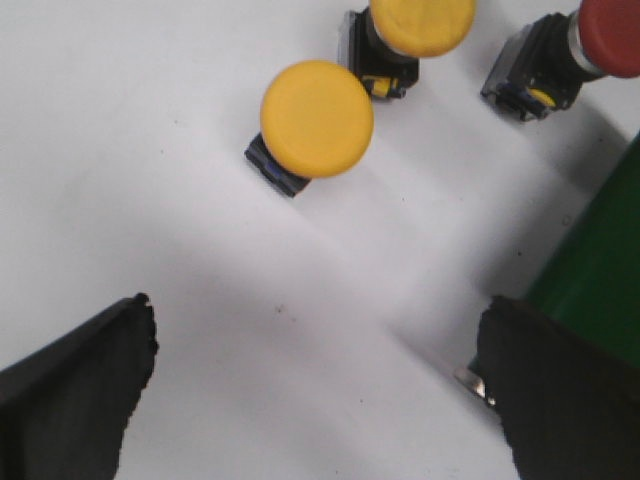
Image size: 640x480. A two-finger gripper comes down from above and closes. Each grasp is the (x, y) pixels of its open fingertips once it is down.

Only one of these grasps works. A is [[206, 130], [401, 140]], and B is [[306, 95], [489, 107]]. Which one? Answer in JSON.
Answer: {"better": "A", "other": "finger_hits_object"}

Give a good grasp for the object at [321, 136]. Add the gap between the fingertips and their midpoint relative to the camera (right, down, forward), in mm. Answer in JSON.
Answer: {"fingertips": [[241, 85], [370, 181]], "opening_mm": 62, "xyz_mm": [-5, -32, 191]}

